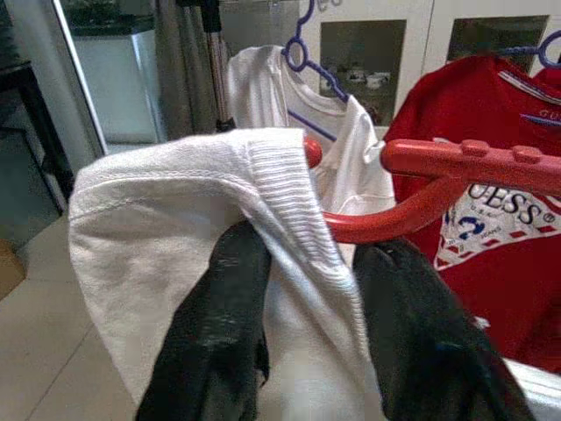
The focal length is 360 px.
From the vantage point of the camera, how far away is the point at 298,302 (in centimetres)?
9.7

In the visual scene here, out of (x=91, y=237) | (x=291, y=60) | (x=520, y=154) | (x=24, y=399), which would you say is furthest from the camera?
(x=24, y=399)

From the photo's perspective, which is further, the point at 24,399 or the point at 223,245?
the point at 24,399

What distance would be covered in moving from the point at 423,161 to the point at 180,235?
2.75 inches

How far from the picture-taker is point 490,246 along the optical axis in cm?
55.9

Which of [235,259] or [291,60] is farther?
[291,60]

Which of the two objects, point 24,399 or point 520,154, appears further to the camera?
point 24,399

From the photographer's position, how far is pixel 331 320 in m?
0.092

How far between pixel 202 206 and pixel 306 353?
0.053 metres

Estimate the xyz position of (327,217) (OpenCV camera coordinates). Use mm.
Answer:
(10, 1, 84)

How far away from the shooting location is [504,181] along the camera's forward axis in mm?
75

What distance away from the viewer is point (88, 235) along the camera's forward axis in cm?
10.9

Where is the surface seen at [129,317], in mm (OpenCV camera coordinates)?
(-53, 36, 122)

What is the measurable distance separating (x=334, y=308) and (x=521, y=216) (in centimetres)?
53.7

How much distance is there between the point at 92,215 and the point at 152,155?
0.028 metres

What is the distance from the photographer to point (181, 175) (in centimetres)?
9.0

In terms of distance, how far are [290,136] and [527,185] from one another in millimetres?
51

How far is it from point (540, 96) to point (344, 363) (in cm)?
50.9

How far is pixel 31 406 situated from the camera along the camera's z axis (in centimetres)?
89.9

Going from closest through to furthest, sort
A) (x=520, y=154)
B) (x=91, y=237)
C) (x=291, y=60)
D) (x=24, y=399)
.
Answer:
(x=520, y=154)
(x=91, y=237)
(x=291, y=60)
(x=24, y=399)

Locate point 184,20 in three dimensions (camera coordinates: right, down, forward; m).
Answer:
(-0.330, -0.642, 1.186)

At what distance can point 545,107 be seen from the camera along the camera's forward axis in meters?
0.454

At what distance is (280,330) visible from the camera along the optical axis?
104mm
